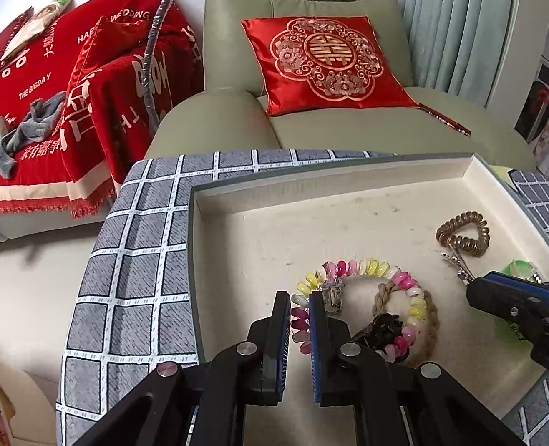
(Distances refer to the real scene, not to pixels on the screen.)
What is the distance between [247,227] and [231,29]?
77.3 centimetres

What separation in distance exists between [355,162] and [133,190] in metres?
0.208

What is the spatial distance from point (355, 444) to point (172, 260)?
0.169 meters

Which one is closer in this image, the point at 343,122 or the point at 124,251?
the point at 124,251

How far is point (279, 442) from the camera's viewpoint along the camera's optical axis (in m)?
0.096

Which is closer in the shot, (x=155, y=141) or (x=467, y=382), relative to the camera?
(x=467, y=382)

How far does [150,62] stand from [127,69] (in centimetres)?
16.1

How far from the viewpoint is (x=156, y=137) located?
1.335 ft

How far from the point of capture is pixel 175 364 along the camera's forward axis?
6.9cm

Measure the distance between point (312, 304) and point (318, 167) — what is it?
0.390ft

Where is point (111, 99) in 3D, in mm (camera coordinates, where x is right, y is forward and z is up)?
(-387, 461, 286)

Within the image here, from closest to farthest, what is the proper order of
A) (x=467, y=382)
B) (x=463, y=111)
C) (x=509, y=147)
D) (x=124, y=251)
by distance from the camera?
(x=467, y=382) → (x=124, y=251) → (x=509, y=147) → (x=463, y=111)

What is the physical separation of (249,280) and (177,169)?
0.496 ft

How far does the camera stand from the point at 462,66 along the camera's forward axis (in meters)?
0.614

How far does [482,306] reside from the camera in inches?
4.27

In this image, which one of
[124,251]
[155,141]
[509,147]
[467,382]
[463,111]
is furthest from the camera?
[463,111]

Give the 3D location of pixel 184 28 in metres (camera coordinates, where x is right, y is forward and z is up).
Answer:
(-0.436, 0.877, 0.884)

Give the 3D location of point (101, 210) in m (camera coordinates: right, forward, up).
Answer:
(-0.585, 0.725, 0.046)

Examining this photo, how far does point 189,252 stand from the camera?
0.140m

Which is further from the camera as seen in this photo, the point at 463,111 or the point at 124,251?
the point at 463,111

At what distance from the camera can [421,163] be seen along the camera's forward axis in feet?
0.687

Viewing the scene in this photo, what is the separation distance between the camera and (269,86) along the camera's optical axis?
592mm

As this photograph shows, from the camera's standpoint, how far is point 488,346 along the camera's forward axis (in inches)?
4.49
